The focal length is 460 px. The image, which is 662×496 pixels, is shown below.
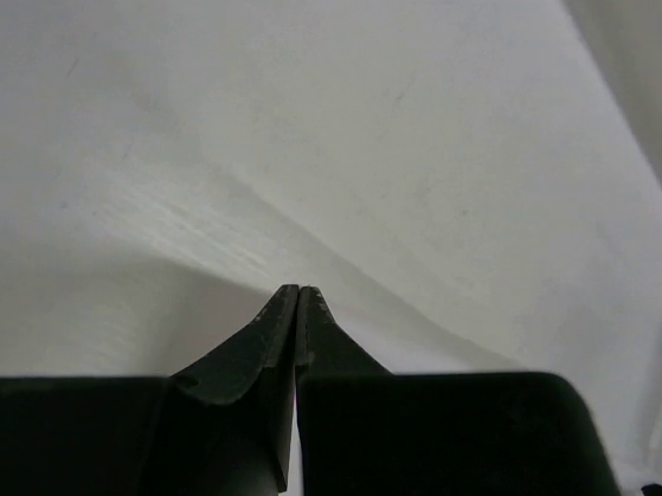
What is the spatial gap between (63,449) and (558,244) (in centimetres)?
42.2

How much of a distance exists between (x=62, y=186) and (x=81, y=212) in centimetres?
1.2

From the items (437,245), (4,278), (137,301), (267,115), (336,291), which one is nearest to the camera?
(4,278)

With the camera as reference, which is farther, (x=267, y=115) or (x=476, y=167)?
(x=476, y=167)

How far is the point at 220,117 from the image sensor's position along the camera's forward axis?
20.4cm

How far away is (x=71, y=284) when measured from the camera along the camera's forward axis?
17.3 centimetres

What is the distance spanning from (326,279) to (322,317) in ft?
0.445

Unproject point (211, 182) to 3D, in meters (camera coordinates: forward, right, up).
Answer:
(0.203, -0.053, 0.029)

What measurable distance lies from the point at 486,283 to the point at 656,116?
0.302 metres

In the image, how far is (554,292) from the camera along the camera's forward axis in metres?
0.398

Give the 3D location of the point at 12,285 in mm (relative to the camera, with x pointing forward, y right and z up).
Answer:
(161, -115, -14)

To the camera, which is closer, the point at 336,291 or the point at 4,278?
the point at 4,278

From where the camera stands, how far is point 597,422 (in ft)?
1.566

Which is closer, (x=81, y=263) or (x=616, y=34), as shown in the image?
(x=81, y=263)

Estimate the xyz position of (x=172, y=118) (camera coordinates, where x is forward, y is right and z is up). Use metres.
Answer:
(0.191, -0.067, 0.054)

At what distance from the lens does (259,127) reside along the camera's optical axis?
21.6cm

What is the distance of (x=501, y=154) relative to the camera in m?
0.334

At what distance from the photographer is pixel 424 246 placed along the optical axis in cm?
29.3

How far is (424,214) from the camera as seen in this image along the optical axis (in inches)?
11.42

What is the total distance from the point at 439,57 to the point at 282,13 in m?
0.113

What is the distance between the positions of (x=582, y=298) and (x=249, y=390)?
17.23 inches

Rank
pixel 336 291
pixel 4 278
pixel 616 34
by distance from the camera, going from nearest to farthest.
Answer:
pixel 4 278
pixel 336 291
pixel 616 34

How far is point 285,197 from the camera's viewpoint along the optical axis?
228 millimetres
